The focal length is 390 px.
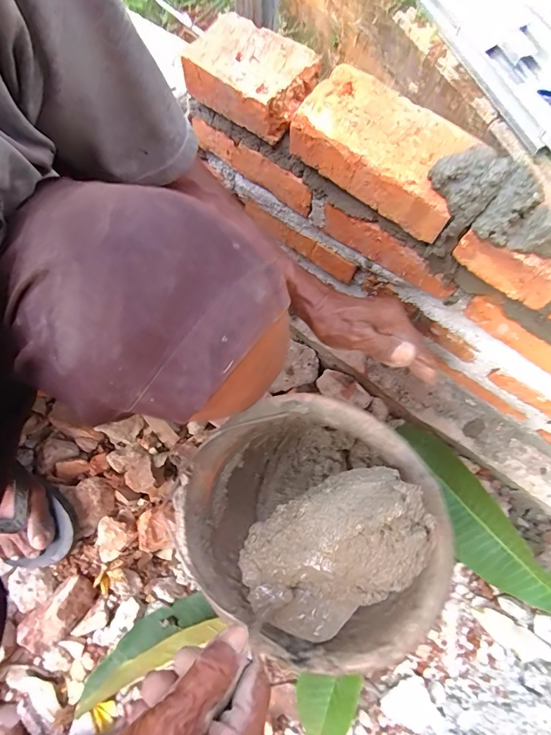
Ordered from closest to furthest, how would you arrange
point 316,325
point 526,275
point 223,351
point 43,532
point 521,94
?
point 223,351 < point 526,275 < point 316,325 < point 43,532 < point 521,94

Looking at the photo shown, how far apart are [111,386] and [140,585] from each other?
0.46 metres

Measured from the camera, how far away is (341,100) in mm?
331

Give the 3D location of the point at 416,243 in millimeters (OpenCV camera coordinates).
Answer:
(131, -115, 364)

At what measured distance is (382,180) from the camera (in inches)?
12.67

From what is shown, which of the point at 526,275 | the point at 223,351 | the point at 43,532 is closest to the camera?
the point at 223,351

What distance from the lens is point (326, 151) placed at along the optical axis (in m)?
0.33

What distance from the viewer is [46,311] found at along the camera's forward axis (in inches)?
6.63

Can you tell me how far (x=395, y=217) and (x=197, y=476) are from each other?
31.3cm

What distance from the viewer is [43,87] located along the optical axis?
0.721ft

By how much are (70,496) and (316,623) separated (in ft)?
1.29

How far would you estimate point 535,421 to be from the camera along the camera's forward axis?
465mm

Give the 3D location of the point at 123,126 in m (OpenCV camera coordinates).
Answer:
(-0.108, -0.171, 0.280)

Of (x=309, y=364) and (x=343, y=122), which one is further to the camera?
(x=309, y=364)

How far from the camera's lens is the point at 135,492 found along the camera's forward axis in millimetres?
547

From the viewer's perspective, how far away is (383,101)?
0.33 metres

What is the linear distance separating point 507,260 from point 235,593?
15.83 inches

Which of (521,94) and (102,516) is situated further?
(521,94)

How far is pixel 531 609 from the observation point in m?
0.48

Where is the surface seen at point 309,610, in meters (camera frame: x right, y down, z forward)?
(0.026, 0.182, 0.295)

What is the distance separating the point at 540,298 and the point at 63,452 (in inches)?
23.09

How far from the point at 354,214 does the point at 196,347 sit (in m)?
0.29
